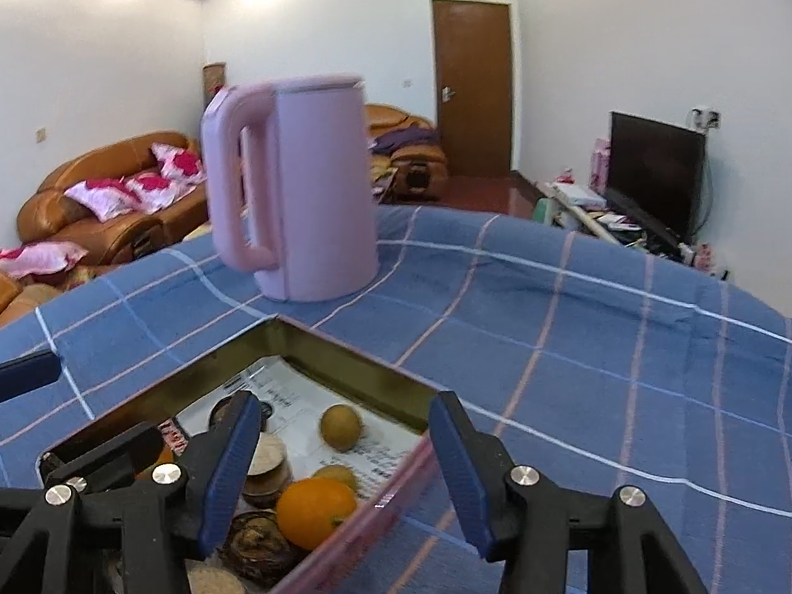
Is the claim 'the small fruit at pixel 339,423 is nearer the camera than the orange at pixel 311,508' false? yes
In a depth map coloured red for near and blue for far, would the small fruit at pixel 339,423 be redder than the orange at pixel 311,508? no
